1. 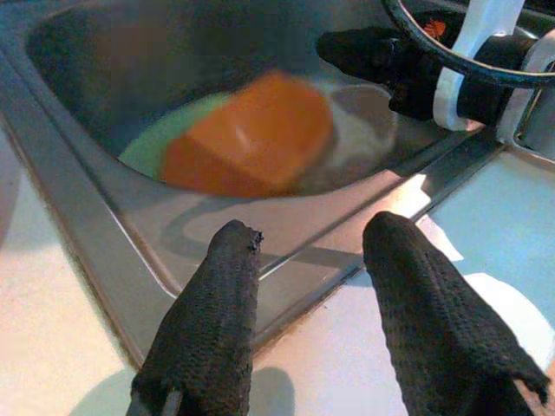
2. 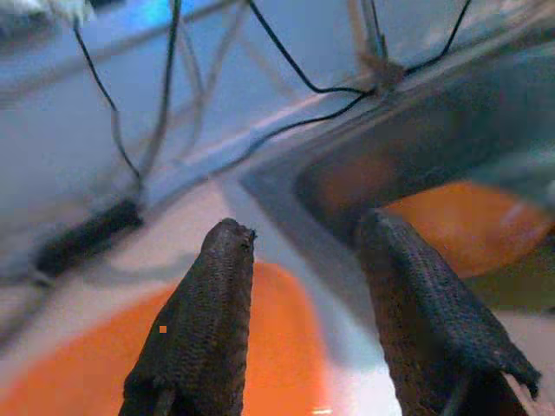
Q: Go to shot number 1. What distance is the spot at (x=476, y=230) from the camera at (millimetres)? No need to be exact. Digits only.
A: 174
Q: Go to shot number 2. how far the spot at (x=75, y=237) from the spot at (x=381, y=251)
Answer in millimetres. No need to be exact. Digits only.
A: 454
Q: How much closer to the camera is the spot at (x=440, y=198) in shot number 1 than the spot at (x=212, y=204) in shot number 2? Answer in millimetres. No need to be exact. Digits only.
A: 256
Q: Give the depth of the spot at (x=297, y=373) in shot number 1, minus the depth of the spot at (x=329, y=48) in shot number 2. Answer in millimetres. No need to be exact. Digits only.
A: -393
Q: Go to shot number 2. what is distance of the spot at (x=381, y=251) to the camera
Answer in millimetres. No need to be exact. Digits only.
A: 83
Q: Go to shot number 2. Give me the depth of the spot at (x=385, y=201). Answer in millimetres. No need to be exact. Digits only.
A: 518
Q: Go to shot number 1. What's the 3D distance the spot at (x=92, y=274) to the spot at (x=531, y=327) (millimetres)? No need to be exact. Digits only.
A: 177
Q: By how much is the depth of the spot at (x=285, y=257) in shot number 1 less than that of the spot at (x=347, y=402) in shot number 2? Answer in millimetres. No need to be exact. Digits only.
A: 34
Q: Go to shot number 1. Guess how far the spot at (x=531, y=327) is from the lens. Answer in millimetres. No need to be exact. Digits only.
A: 143
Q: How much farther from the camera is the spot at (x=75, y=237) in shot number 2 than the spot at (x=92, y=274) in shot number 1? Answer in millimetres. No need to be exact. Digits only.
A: 302
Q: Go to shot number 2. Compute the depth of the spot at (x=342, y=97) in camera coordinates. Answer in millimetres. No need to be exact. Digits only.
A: 541
